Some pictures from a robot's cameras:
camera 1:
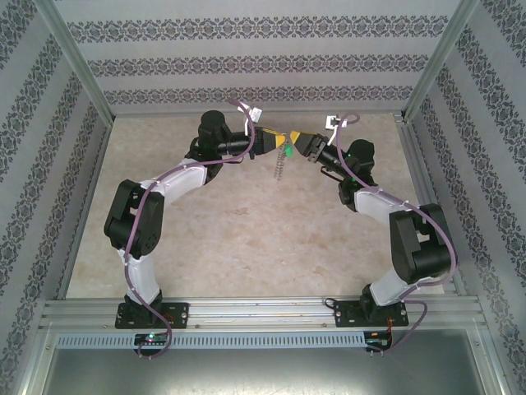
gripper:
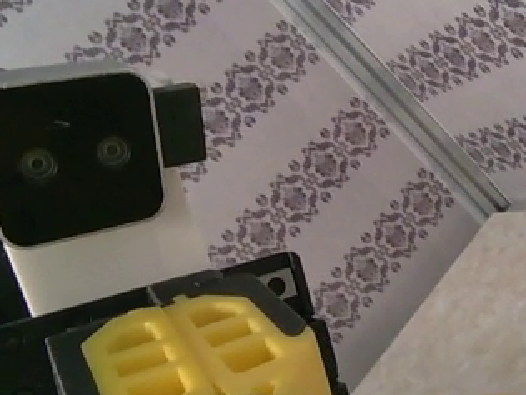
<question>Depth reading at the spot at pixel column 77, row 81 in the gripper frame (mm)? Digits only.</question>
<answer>173</answer>
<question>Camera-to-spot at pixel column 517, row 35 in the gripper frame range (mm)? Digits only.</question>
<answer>596</answer>
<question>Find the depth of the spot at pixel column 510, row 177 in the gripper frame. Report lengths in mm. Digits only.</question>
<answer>809</answer>
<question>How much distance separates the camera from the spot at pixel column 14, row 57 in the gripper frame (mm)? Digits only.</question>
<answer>771</answer>
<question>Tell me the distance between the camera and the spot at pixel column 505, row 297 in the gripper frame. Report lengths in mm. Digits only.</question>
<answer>654</answer>
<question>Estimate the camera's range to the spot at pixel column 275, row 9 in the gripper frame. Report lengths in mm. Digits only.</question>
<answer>837</answer>
